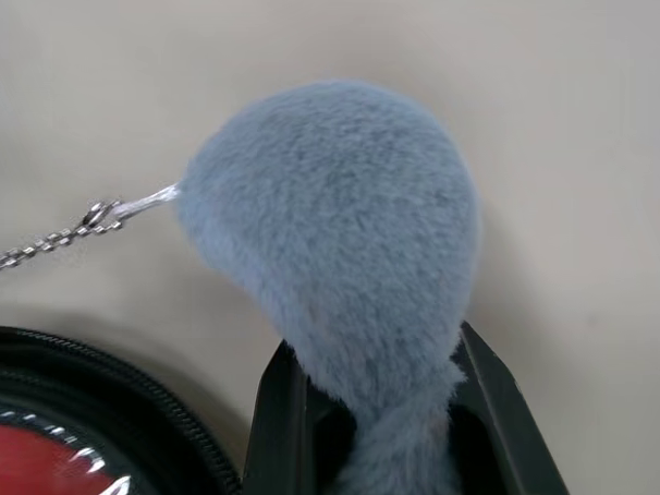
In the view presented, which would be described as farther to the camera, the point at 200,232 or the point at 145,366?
the point at 145,366

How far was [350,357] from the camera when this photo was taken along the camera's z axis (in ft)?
0.200

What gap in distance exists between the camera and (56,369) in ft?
0.413

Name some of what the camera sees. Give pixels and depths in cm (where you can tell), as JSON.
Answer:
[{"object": "thin metal chain", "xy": [47, 241]}, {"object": "grey furry pompom", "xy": [332, 228], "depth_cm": 6.4}]

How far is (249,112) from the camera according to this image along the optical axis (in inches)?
3.16

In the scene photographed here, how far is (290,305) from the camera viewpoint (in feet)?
0.208

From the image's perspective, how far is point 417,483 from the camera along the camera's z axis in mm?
58

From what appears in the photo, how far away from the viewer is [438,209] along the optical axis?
0.068 metres

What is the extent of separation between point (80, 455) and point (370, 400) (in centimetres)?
10.0

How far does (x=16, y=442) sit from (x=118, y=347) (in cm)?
3.5

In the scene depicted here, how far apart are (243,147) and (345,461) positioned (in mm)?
52

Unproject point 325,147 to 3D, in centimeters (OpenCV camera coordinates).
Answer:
(-0.1, -1.6, 7.0)

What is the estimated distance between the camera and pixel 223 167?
7.3 cm

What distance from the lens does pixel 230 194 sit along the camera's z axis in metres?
0.070

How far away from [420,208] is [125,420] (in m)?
0.108

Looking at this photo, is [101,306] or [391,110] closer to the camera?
[391,110]

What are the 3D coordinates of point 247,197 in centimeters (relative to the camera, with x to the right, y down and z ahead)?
(-1.3, -0.8, 6.9)
